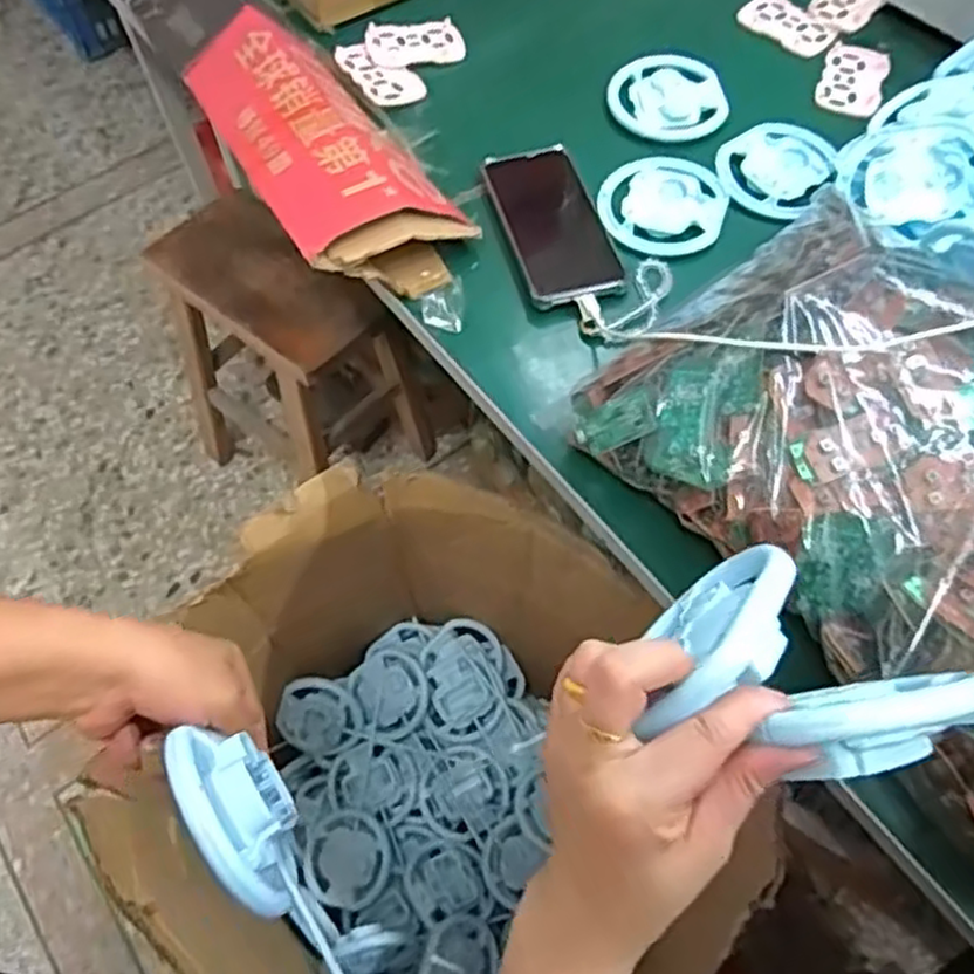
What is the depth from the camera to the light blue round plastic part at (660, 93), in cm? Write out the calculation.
Opposite edges: (605, 100), (728, 100)
Actual span across the line of sight ≈ 11.2 cm
Span in pixels = 728 - 605 = 123 px
Focal length ≈ 830 px
Depth = focal length · actual span / span in pixels = 830 · 11.2 / 123 = 75.6 cm
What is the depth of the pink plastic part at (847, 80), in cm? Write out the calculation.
Opposite edges: (861, 47), (843, 115)
Actual span across the line of sight ≈ 6.6 cm
Span in pixels = √((861 - 843)² + (115 - 47)²) = 70 px
Depth = focal length · actual span / span in pixels = 830 · 6.6 / 70 = 78.3 cm
